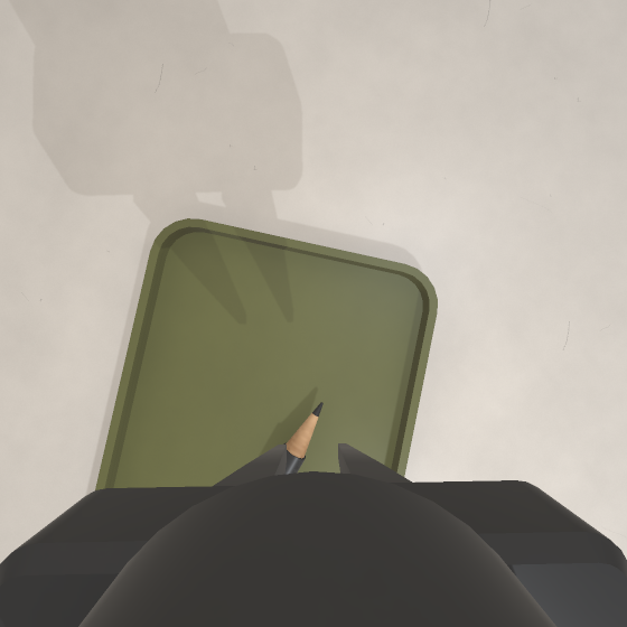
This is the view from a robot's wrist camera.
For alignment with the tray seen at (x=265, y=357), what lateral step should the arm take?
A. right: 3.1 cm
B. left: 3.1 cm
B. left: 3.1 cm
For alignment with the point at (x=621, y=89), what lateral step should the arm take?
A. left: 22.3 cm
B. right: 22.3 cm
B. right: 22.3 cm
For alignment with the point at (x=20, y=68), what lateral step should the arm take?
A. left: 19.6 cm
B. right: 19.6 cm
A. left: 19.6 cm
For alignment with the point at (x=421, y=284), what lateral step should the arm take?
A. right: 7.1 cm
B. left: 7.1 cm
A. right: 7.1 cm
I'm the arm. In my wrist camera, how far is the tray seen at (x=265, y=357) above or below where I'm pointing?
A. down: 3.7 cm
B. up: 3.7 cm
B. up: 3.7 cm
